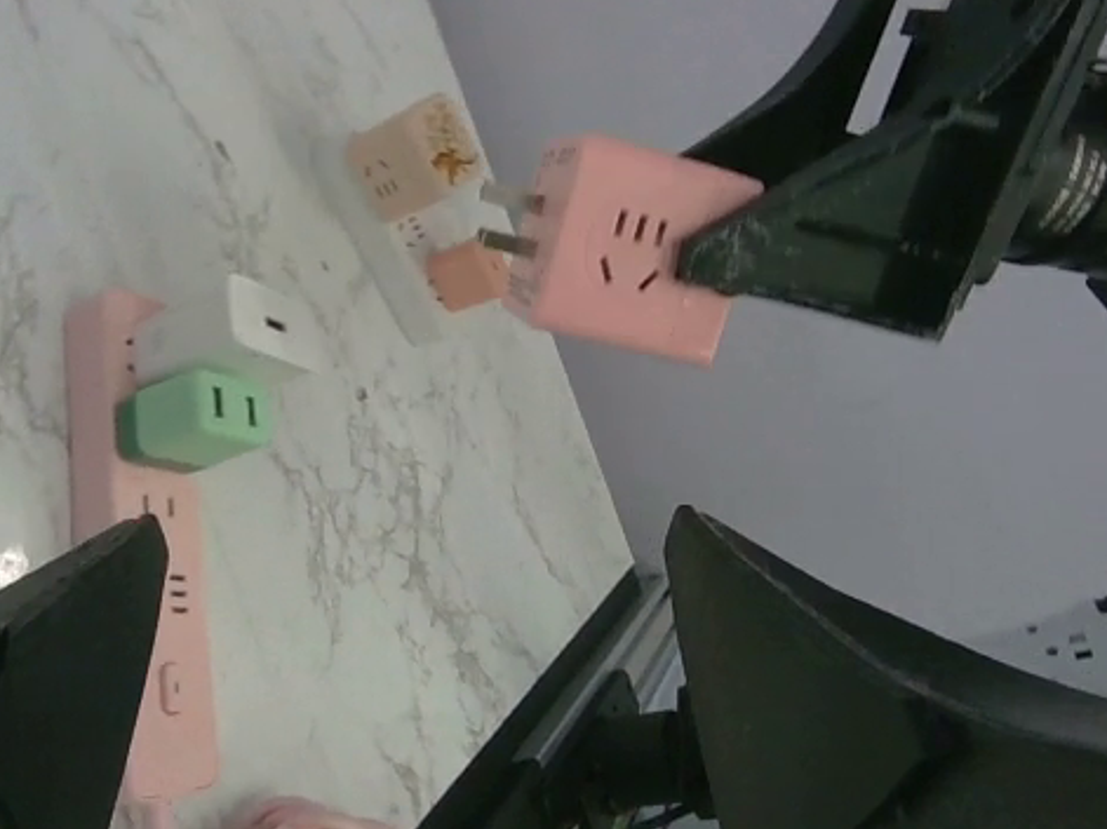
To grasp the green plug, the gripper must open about 5.9 cm.
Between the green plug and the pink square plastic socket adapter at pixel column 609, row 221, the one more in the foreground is the pink square plastic socket adapter.
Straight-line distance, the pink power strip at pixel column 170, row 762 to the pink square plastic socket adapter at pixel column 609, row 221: 24.3 cm.
